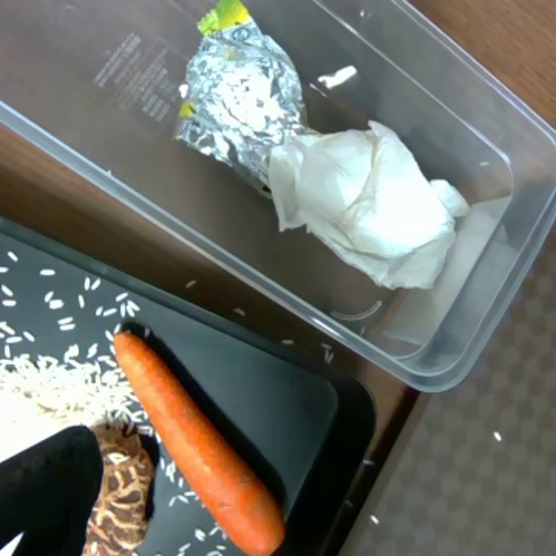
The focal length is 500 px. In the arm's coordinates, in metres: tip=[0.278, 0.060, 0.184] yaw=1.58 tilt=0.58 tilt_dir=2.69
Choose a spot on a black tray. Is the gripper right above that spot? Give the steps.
Black tray: at (278, 396)
Spot straight below the gripper: (241, 355)
Gap right in the image ≈ 0.022 m
Gap up in the image ≈ -0.023 m
Image right, in the arm's axes = (cos(yaw), sin(yaw)) = (cos(1.58), sin(1.58)) = (-0.009, 1.000)
Image up, in the arm's axes = (-sin(yaw), cos(yaw)) = (-1.000, -0.009)
Move = gap right × image right + gap up × image up = 0.022 × (-0.009, 1.000) + (-0.023) × (-1.000, -0.009) = (0.023, 0.022) m
Target = tip + move = (0.278, 0.060) + (0.023, 0.022) = (0.301, 0.082) m
Distance to move = √(0.023² + 0.022²) = 0.032 m
Lined up (within 0.02 m)? 0.032 ≥ 0.02, so no
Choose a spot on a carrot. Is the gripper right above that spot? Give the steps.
Carrot: at (237, 499)
Spot straight below the gripper: (241, 355)
Gap right in the image ≈ -0.004 m
Gap up in the image ≈ -0.070 m
Image right, in the arm's axes = (cos(yaw), sin(yaw)) = (cos(1.58), sin(1.58)) = (-0.009, 1.000)
Image up, in the arm's axes = (-sin(yaw), cos(yaw)) = (-1.000, -0.009)
Move = gap right × image right + gap up × image up = -0.004 × (-0.009, 1.000) + (-0.070) × (-1.000, -0.009) = (0.070, -0.003) m
Target = tip + move = (0.278, 0.060) + (0.070, -0.003) = (0.348, 0.057) m
Distance to move = √(0.070² + (-0.003)²) = 0.070 m
Lined up (within 0.02 m)? 0.070 ≥ 0.02, so no
